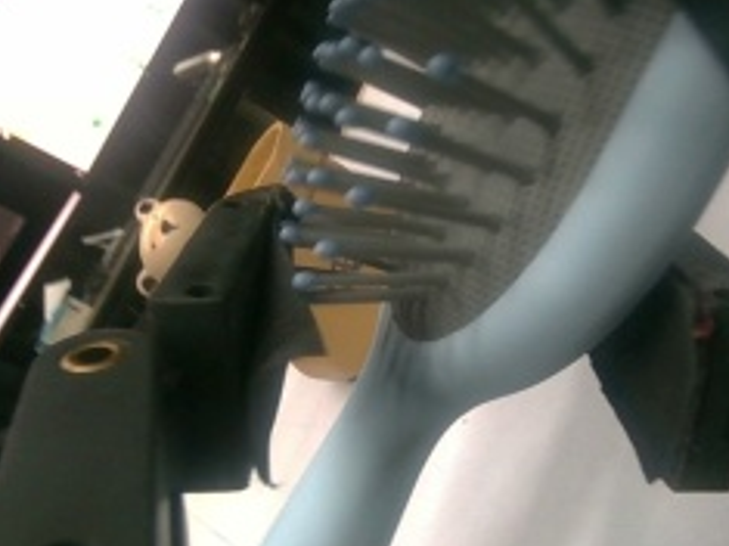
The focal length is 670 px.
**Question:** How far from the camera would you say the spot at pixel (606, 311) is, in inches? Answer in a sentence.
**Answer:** I'd estimate 3.0 inches.

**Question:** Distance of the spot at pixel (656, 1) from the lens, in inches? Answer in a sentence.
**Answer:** The spot at pixel (656, 1) sits about 2.5 inches away.

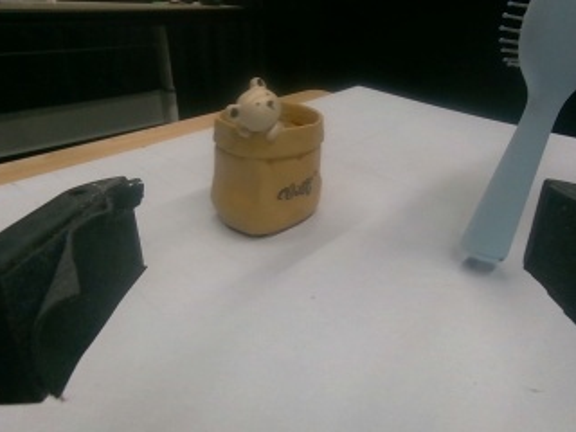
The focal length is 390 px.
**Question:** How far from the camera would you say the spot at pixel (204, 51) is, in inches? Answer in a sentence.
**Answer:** I'd estimate 78.4 inches.

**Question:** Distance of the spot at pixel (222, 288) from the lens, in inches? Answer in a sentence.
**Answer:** The spot at pixel (222, 288) sits about 9.2 inches away.

